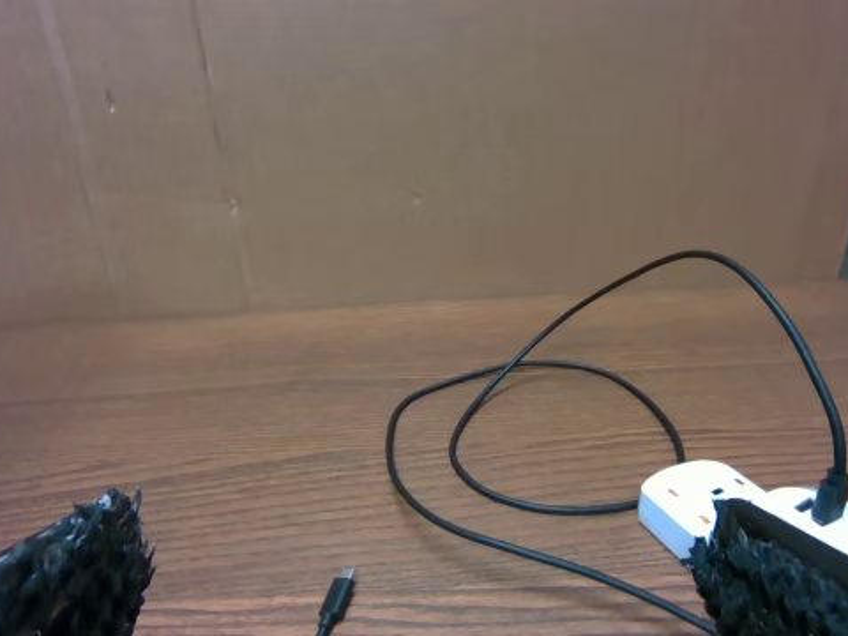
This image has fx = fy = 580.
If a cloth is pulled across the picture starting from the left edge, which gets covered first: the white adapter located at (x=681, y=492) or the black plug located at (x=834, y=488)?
the white adapter
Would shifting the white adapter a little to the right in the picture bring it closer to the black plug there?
yes
